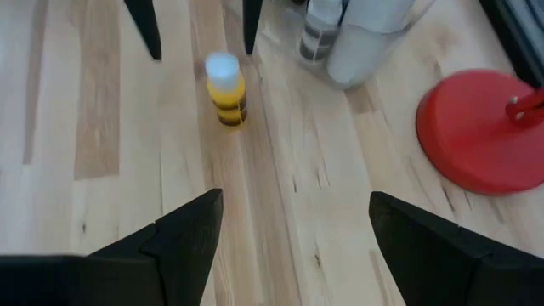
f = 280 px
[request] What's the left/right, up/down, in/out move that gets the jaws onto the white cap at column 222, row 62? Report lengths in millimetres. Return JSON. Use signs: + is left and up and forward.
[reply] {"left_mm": 51, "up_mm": 47, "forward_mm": 137}
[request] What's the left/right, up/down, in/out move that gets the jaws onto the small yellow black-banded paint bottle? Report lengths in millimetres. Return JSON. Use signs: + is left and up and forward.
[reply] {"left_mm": 48, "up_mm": 34, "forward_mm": 132}
